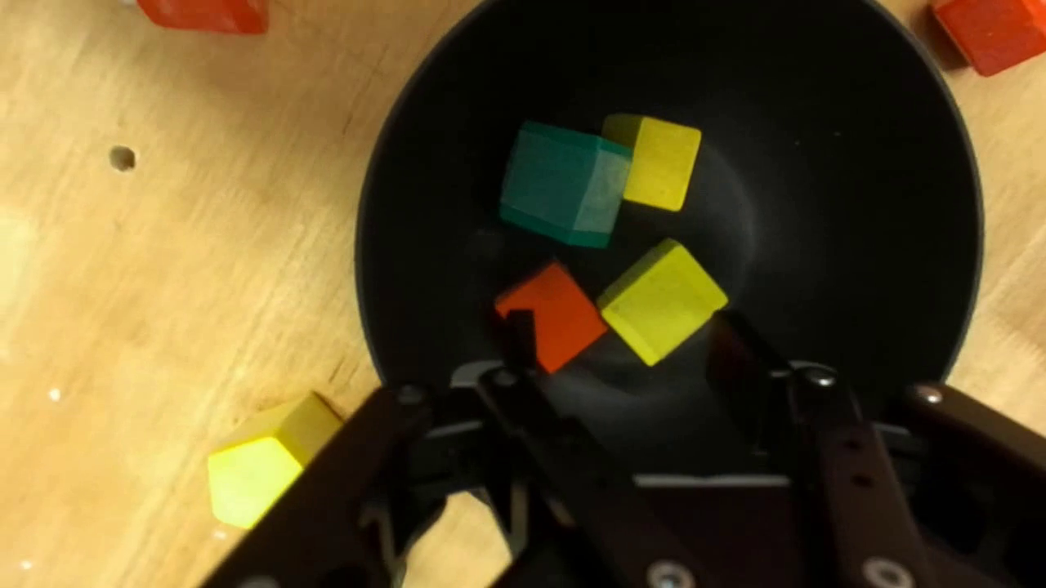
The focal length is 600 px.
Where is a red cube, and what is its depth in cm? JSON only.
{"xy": [566, 318], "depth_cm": 21.0}
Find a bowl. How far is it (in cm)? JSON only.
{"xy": [873, 212], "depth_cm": 18.6}
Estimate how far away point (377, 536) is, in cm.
9.1
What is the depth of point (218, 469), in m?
0.21
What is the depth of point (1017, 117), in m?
0.21
